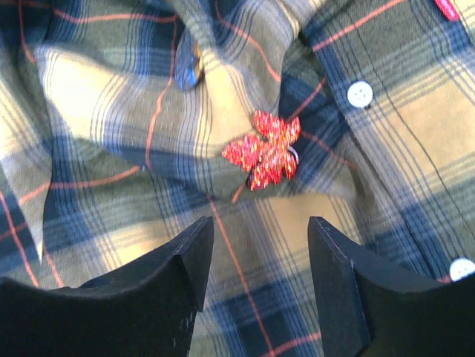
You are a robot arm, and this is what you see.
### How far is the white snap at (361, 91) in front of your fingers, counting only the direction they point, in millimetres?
About 58 millimetres

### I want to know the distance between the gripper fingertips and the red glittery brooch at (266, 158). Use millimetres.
About 48 millimetres

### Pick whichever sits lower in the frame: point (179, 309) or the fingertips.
Point (179, 309)

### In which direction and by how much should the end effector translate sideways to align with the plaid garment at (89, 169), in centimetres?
9.2 centimetres left

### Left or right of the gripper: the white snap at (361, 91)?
Right

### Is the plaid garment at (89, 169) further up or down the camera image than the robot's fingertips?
Up

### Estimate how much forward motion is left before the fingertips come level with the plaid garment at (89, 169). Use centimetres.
About 4.3 centimetres

